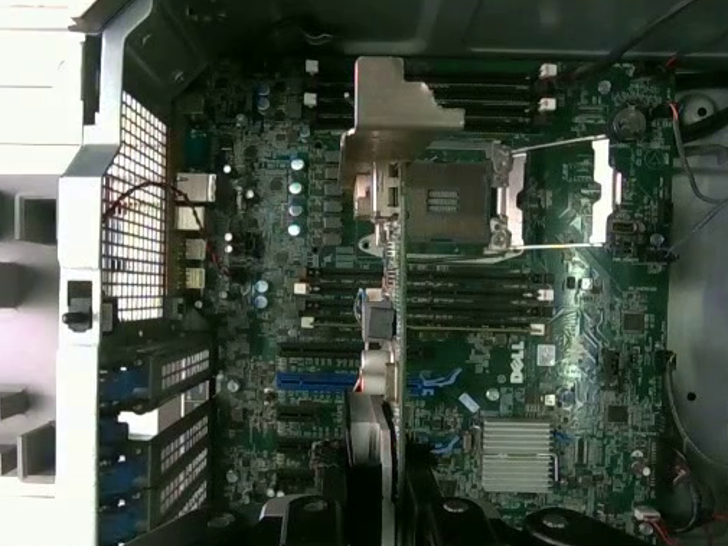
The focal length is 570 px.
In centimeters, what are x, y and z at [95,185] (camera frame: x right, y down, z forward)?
(-10.3, -3.4, 21.5)

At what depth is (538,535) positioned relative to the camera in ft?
0.322

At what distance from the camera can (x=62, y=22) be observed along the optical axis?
1.279 feet

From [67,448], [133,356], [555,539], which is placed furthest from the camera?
[133,356]

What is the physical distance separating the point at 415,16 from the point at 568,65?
10.7cm

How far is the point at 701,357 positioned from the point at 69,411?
37.2 centimetres

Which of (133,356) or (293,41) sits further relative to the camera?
(293,41)

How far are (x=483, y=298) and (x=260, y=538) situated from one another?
0.911ft

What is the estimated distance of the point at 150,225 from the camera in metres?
0.301

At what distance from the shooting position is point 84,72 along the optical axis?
9.10 inches

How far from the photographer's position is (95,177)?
0.705ft

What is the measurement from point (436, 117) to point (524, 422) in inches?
10.90

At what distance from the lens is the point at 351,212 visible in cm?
36.3

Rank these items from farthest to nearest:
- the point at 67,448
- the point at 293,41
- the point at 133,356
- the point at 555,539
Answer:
the point at 293,41, the point at 133,356, the point at 67,448, the point at 555,539

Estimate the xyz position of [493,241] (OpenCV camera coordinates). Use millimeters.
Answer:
(81, -20, 358)

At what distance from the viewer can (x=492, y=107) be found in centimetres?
36.3

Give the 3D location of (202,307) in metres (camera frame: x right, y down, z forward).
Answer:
(-0.103, 0.022, 0.357)

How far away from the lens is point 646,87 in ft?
1.202

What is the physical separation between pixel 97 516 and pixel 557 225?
0.977 feet

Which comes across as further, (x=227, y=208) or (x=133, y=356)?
(x=227, y=208)

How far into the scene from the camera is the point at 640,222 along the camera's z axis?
13.95 inches

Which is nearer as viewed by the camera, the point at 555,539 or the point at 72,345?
the point at 555,539

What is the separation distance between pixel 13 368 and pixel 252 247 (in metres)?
0.192
